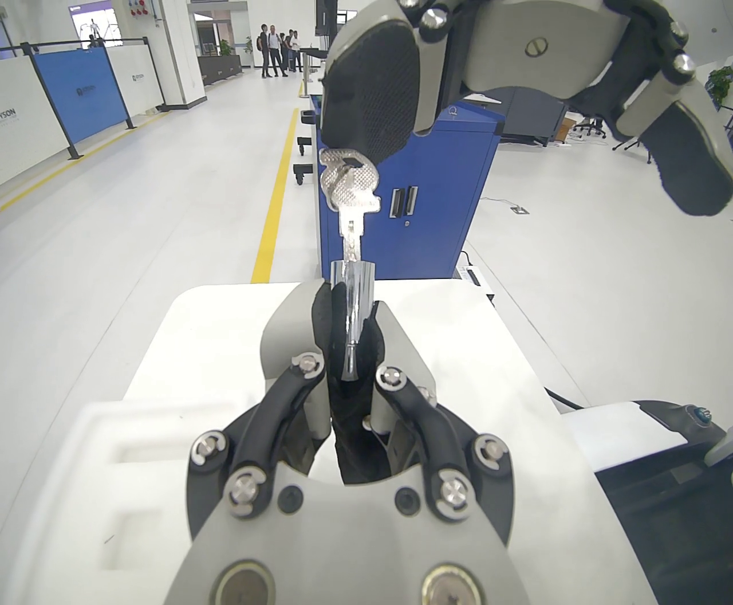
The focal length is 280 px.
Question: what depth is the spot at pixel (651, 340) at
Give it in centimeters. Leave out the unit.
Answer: 129.8

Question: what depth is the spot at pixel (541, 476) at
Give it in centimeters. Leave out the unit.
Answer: 30.8

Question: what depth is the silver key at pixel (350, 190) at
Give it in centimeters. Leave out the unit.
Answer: 12.8

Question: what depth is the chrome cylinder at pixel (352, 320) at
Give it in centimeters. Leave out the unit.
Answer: 11.8

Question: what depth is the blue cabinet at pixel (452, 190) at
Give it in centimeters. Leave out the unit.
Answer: 101.0

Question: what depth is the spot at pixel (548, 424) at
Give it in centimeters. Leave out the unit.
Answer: 35.5

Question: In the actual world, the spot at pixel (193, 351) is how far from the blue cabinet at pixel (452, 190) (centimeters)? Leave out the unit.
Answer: 99.5

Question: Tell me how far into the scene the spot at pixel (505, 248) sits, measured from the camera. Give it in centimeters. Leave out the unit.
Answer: 185.3

